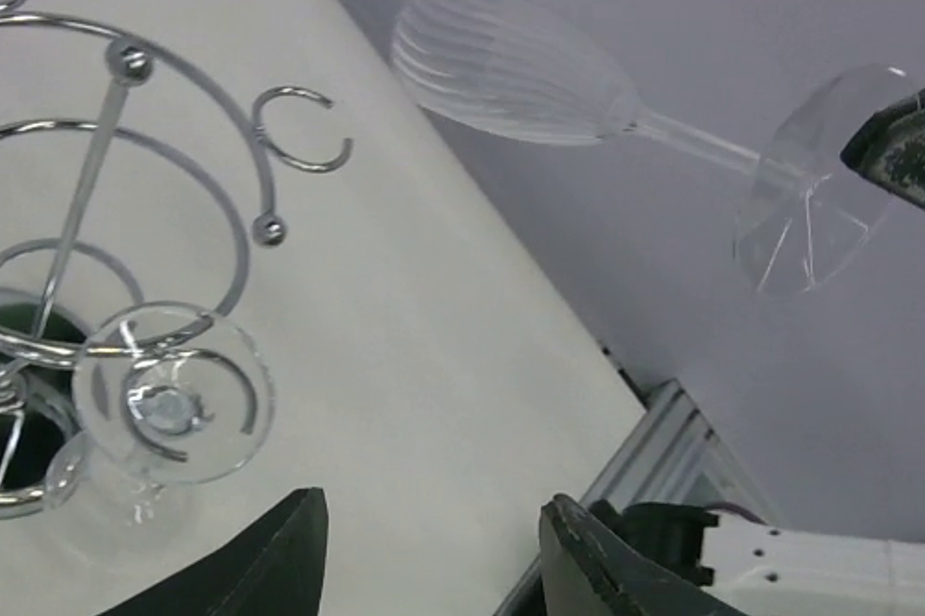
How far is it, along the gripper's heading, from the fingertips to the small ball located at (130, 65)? 13.8 centimeters
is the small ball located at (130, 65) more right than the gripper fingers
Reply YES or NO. NO
